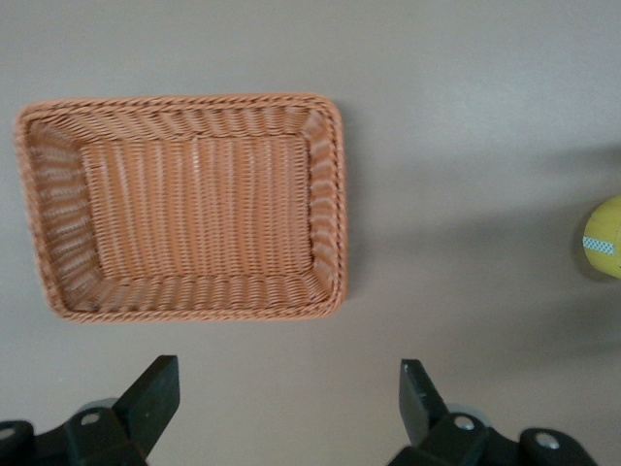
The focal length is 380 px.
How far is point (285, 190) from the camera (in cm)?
45.9
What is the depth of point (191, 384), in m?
0.511
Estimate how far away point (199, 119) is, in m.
0.415
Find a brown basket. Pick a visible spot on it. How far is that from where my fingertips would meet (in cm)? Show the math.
Where the fingertips would meet: pixel (289, 379), depth ≈ 16.4 cm
Brown basket: pixel (178, 208), depth ≈ 46.3 cm
Forward = object depth - fingertip depth = 46.3 - 16.4 = 29.9 cm
Right of the fingertips ≈ -15.7 cm
Down from the fingertips ≈ -9.8 cm
Straight-line distance = √(forward² + right² + down²) = √(29.9² + (-15.7)² + (-9.8)²) = 35.2 cm
